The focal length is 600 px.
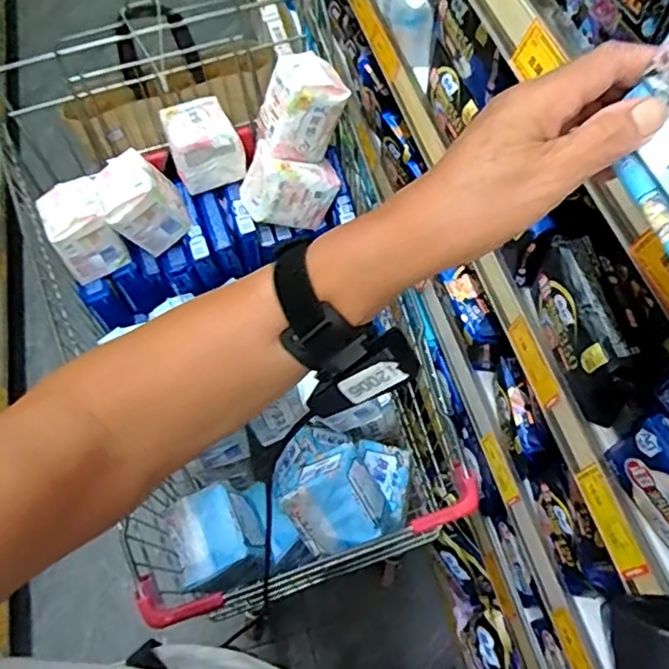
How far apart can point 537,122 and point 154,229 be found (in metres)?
0.719

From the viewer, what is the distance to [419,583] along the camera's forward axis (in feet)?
4.283

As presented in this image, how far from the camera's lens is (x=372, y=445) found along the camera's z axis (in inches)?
36.00

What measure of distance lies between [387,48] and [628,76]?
2.083ft

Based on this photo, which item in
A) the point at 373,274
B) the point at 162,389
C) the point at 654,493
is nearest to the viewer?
the point at 373,274

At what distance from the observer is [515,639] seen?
934 millimetres

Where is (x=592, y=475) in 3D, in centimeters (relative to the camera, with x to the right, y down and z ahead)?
(23.9, 13.0, 55.8)

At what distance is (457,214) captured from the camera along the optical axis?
0.934 ft

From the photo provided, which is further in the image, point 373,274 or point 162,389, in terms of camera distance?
point 162,389

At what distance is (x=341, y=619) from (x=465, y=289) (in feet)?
2.784

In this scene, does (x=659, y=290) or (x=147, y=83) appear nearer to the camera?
(x=659, y=290)

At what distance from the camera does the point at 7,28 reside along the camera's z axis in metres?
2.162

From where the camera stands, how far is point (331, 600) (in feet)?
4.265

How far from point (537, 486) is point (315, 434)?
1.034 ft

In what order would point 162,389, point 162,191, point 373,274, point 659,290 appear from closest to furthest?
point 373,274 → point 162,389 → point 659,290 → point 162,191

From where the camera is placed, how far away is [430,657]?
1253 millimetres

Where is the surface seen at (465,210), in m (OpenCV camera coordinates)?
(0.061, -0.058, 0.284)

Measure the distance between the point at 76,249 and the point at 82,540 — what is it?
0.625 m

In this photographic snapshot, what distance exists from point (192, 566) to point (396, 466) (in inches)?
12.47

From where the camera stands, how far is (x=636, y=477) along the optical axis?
19.41 inches

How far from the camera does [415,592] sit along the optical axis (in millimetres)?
1301

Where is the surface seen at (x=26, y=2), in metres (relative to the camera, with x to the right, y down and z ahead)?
(-1.190, -1.284, 2.333)

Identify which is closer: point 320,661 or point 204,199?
point 204,199
